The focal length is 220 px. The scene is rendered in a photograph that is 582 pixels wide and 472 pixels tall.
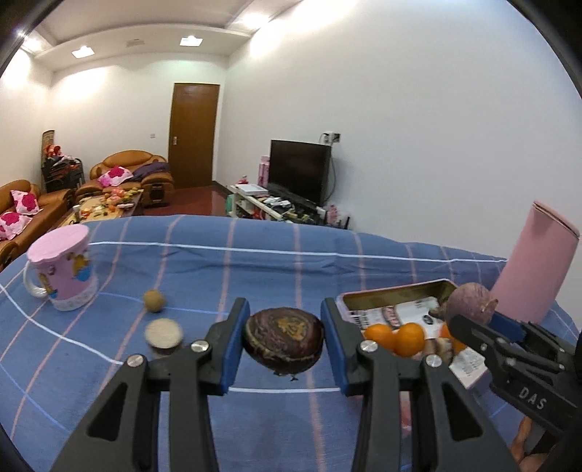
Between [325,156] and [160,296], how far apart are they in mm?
1441

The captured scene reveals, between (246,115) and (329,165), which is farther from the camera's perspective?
(246,115)

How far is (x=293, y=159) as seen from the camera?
67.35 inches

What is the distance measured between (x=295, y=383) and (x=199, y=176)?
438.0cm

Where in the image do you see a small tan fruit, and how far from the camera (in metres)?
[154,300], 0.210 metres

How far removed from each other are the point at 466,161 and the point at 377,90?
73.9 cm

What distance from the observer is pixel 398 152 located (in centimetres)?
109.8

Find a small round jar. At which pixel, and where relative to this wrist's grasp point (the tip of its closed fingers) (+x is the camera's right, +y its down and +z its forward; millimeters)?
(164, 333), offset (-102, 38, 30)

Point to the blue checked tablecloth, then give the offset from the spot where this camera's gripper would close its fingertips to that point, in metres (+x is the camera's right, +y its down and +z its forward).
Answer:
(255, 261), offset (-0.037, -0.018, 0.150)

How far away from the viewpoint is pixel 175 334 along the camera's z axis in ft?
0.538

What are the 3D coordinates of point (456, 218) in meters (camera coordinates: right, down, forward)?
(0.866, -0.152, 0.872)

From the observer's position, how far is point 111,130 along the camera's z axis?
2537 mm

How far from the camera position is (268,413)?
0.138 m

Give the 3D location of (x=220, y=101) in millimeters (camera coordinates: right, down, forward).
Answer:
(-1217, -2823, 3461)

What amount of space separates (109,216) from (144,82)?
316.9cm

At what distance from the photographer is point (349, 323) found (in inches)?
3.68

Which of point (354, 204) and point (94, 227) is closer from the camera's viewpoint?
point (94, 227)

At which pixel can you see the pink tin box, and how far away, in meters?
[397, 291], 0.241 meters

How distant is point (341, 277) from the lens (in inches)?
11.14

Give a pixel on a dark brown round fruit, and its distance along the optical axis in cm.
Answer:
(284,340), 9.1 cm

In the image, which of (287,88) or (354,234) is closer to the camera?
(354,234)

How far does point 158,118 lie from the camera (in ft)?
9.776

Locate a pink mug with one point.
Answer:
[64,271]
